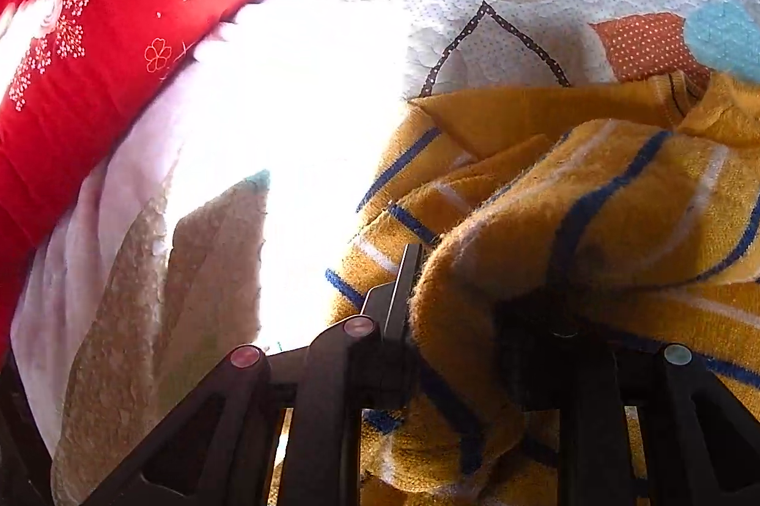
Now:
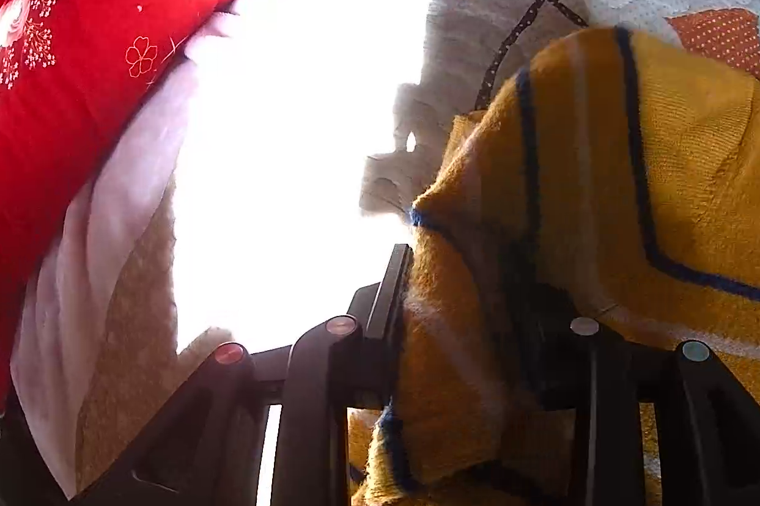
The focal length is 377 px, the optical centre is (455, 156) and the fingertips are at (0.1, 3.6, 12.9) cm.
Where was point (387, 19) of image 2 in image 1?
[360, 29]
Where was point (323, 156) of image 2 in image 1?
[303, 137]
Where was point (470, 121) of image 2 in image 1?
[412, 106]
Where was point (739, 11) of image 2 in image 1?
[664, 15]
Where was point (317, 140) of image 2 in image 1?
[299, 125]
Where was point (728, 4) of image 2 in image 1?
[654, 9]
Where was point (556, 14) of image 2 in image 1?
[493, 24]
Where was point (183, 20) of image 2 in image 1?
[194, 27]
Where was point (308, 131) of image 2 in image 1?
[292, 117]
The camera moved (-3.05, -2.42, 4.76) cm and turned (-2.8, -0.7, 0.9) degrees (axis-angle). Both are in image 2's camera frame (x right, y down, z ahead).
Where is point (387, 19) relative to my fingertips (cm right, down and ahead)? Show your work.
In image 1: (360, 29)
Lens distortion: too large to triangulate
Depth by eye ≈ 21.6 cm
Right of the camera ≈ -4.1 cm
Down from the camera ≈ -8.4 cm
From the fingertips = (right, down, depth) - fingertips = (-4.1, -8.4, 21.6) - (0.1, 3.6, 12.9) = (-4.2, -12.0, 8.7) cm
Between the fingers? no
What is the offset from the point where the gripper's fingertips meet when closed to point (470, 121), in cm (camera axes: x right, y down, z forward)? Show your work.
In image 1: (412, 106)
Lens distortion: small
With the camera's turn undone = (412, 106) rotated by (2.8, 0.7, -0.9) degrees = (415, 88)
Disparity in x = 415 - 470 = -55 px
Pixels from centre = 415 - 455 = -40 px
Depth = (focal length × move right - pixels from centre × move ahead) / disparity = (377 × (-3.05) - (-40) × 4.76) / (-55) = (-1149.85 - (-190.4)) / (-55) = -959.45 / (-55) = 17.4 cm
Right of the camera = (x - centre x) × depth / focal length = (470 - 455) × 17.4 / 377 = 0.7 cm
Down from the camera = (y - centre y) × depth / focal length = (121 - 156) × 17.4 / 377 = -1.6 cm
From the fingertips = (right, down, depth) - fingertips = (0.7, -1.6, 17.4) - (0.1, 3.6, 12.9) = (0.6, -5.2, 4.5) cm
Between the fingers? no
